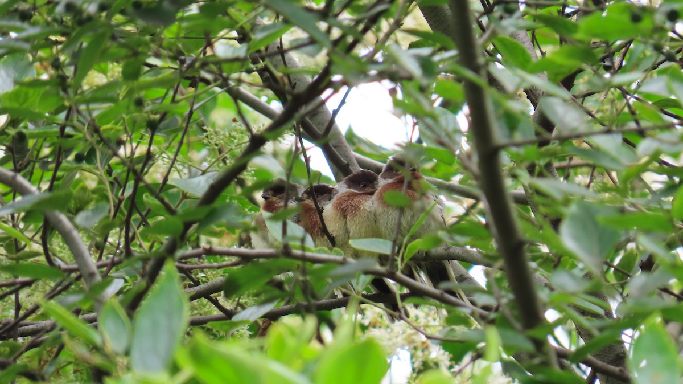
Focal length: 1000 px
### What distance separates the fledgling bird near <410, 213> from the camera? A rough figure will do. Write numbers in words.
Eighty-three centimetres.

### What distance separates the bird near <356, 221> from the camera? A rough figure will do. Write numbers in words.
Eighty-four centimetres.

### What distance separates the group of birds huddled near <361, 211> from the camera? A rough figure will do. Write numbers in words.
Eighty-four centimetres.

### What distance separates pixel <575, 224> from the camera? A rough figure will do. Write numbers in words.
Forty-six centimetres.

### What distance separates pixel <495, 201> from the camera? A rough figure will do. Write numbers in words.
Forty-eight centimetres.

